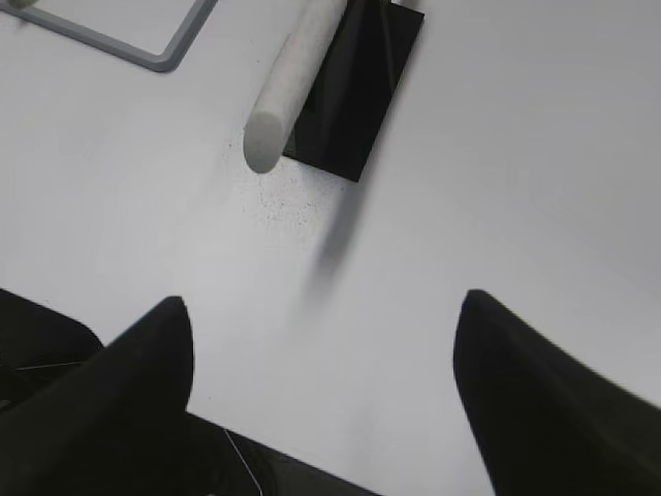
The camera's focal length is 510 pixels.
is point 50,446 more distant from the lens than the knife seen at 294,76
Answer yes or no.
no
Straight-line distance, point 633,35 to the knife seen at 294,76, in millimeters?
Looks like 326 mm.
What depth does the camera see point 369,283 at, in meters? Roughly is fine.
That's 0.34 m.
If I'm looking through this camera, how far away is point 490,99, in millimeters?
Its depth is about 387 mm.
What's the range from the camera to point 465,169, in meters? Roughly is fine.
I'd say 0.37 m.
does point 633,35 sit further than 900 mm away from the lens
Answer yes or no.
no
